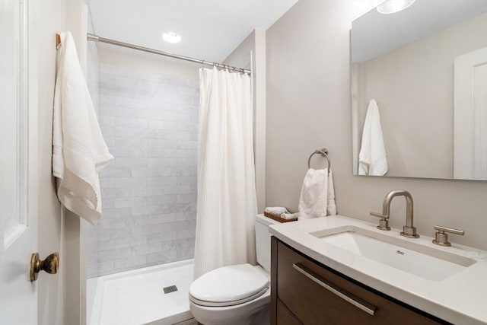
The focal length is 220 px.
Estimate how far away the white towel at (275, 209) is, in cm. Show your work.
Endpoints: (264, 211), (288, 211)
Physical size ≈ 17.5 cm
Size in the image = 288 − 264 = 24 px
Depth = focal length × physical size ÷ size in the image = 220 × 17.5 ÷ 24 = 160.4 cm
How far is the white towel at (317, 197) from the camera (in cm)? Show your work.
Endpoints: (317, 169), (317, 217)
Physical size ≈ 29.1 cm
Size in the image = 217 − 169 = 48 px
Depth = focal length × physical size ÷ size in the image = 220 × 29.1 ÷ 48 = 133.4 cm
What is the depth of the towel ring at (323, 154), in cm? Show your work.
Endpoints: (328, 150), (328, 173)
Physical size ≈ 14.2 cm
Size in the image = 173 − 150 = 23 px
Depth = focal length × physical size ÷ size in the image = 220 × 14.2 ÷ 23 = 135.8 cm
